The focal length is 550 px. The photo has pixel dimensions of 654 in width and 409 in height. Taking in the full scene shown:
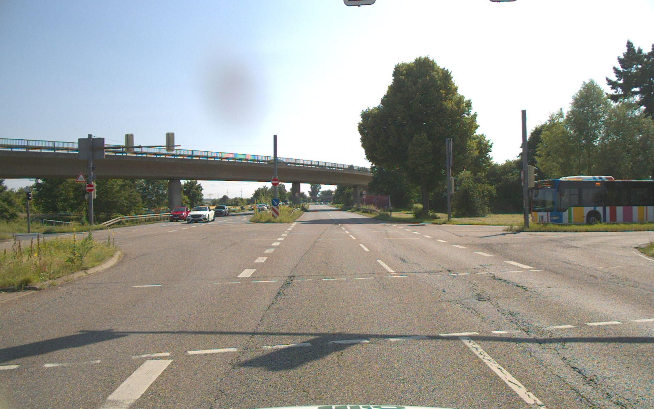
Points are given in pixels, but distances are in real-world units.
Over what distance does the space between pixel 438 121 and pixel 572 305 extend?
146 feet

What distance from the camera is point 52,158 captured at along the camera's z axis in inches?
2095

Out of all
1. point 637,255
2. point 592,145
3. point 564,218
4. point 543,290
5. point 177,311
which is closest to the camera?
point 177,311

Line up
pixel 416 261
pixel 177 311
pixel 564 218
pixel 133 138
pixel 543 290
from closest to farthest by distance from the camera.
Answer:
pixel 177 311
pixel 543 290
pixel 416 261
pixel 564 218
pixel 133 138

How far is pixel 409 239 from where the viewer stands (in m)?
23.3

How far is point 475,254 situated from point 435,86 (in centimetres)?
3726

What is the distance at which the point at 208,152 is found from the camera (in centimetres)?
7025

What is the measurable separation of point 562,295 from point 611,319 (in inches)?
74.4

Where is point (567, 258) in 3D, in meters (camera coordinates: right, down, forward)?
(6.51, 1.51, 15.19)

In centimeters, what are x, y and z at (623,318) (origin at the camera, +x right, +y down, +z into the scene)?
(392, 151, 739)

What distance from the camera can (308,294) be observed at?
30.7 ft

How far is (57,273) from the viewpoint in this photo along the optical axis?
34.8ft

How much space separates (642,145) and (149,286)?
47653 millimetres

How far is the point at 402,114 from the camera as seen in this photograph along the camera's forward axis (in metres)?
50.7

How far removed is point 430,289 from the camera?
983 centimetres

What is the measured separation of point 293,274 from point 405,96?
41.3 meters

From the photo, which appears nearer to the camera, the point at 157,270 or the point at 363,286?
the point at 363,286

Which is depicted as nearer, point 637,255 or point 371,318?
point 371,318

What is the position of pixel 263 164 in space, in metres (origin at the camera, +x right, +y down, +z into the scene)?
(-9.96, -5.05, 79.26)

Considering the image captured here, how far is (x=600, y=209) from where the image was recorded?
33597 millimetres

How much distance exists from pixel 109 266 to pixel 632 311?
11.0m

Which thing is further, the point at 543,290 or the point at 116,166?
the point at 116,166

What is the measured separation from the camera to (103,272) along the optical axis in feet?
40.0
